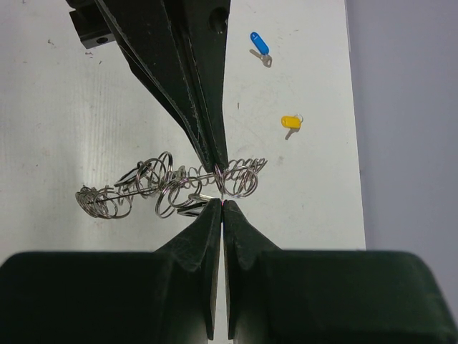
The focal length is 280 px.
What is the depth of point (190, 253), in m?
0.079
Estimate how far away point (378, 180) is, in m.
0.648
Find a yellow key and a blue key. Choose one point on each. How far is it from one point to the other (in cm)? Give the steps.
Yellow key: at (291, 122), depth ~ 55.5 cm
Blue key: at (256, 39), depth ~ 52.8 cm
Offset across the image ~ 16.7 cm
Depth offset = 55.5 - 52.8 = 2.7 cm
Total distance = sqrt(offset across the image**2 + depth offset**2) = sqrt(16.7**2 + 2.7**2) = 16.9 cm
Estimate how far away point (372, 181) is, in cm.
66.1
